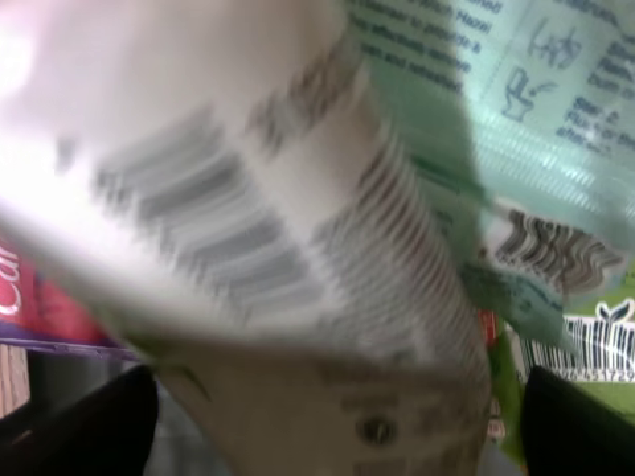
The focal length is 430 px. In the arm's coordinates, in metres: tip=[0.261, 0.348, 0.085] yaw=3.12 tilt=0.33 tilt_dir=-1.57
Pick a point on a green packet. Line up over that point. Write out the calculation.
Green packet: pixel (627, 369)
Where the gripper would land: (326, 391)
Offset right in the picture ≈ 0.080 m
Offset up in the picture ≈ -0.002 m
Picture right, in the arm's axes = (cos(yaw), sin(yaw)) = (cos(3.12), sin(3.12)) = (-1.000, 0.022)
Picture up, in the arm's axes = (-sin(yaw), cos(yaw)) = (-0.022, -1.000)
Move = offset right × picture right + offset up × picture up = 0.080 × (-1.000, 0.022) + (-0.002) × (-0.022, -1.000) = (-0.080, 0.004) m
Goal = tip + move = (0.261, 0.348) + (-0.080, 0.004) = (0.181, 0.352) m
Length of the move = √((-0.080)² + 0.004²) = 0.080 m
Lined up before moving (within 0.02 m)? 0.080 ≥ 0.02, so no
